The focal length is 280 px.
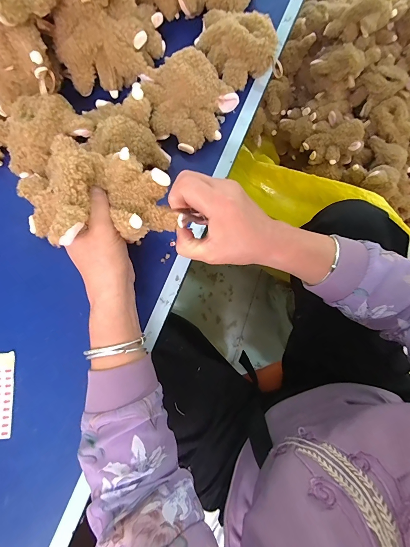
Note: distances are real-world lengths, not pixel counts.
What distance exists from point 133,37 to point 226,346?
2.459 ft

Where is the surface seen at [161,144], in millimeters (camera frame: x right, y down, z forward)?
(-61, -183, 398)

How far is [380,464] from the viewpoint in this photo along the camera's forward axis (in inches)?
9.49

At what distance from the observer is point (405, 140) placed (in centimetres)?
65.2

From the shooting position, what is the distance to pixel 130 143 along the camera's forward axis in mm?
350

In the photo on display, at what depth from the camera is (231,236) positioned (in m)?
0.278

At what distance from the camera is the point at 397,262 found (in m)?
0.325

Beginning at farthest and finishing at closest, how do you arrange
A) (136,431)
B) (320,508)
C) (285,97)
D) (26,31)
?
(285,97) > (26,31) > (136,431) > (320,508)

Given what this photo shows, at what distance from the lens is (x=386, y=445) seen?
9.99 inches

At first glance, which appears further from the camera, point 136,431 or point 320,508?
point 136,431

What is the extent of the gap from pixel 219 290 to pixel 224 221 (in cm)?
66.2

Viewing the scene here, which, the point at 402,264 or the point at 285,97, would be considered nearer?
the point at 402,264

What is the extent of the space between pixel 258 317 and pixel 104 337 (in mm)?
656

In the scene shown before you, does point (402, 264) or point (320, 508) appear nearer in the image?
point (320, 508)

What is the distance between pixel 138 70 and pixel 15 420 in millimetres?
483

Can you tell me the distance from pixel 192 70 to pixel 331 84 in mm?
475

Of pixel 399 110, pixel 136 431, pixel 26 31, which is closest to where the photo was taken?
pixel 136 431

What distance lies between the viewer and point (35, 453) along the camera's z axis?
0.335m

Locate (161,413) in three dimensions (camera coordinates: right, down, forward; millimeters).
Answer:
(-49, 157, 312)

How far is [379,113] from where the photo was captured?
644 mm

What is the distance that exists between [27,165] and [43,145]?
3.7 cm

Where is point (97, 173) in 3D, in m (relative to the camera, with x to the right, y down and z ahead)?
(-0.116, -0.109, 0.304)

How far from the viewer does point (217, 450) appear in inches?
17.16
